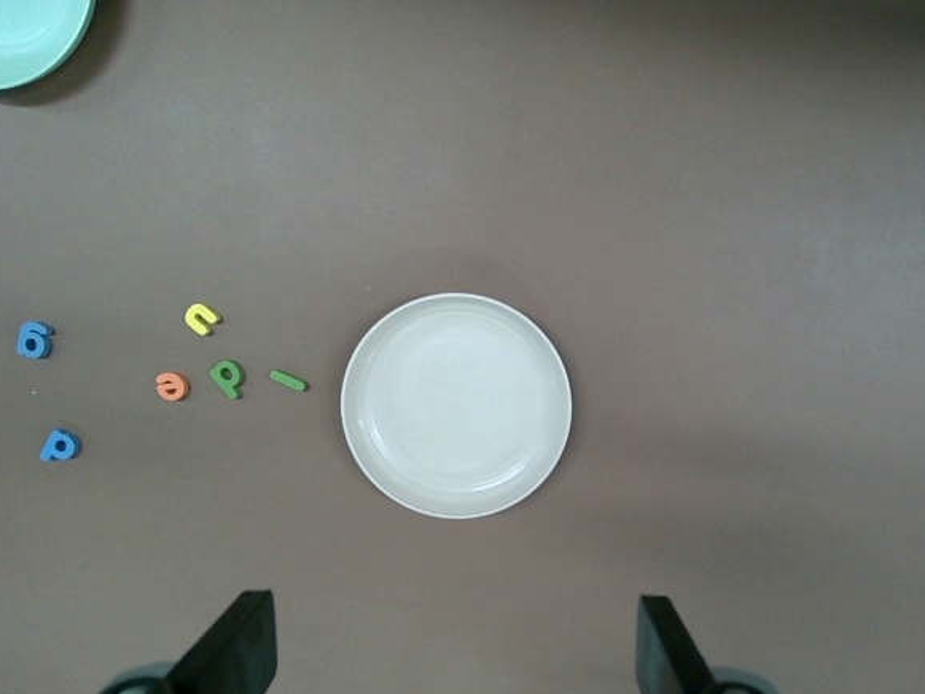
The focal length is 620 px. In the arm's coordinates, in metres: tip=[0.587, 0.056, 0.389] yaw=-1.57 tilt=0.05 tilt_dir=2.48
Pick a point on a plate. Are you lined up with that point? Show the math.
Plate: at (457, 398)
Going straight down, the gripper lands at: (498, 386)
Gap right in the image ≈ -0.036 m
Gap up in the image ≈ -0.011 m
Image right, in the arm's axes = (cos(yaw), sin(yaw)) = (cos(-1.57), sin(-1.57)) = (0.001, -1.000)
Image up, in the arm's axes = (-sin(yaw), cos(yaw)) = (1.000, 0.001)
Move = gap right × image right + gap up × image up = -0.036 × (0.001, -1.000) + (-0.011) × (1.000, 0.001) = (-0.011, 0.036) m
Goal = tip + move = (0.587, 0.056) + (-0.011, 0.036) = (0.576, 0.092) m
Distance to move = √((-0.011)² + 0.036²) = 0.038 m
Lined up (within 0.02 m)? 0.038 ≥ 0.02, so no
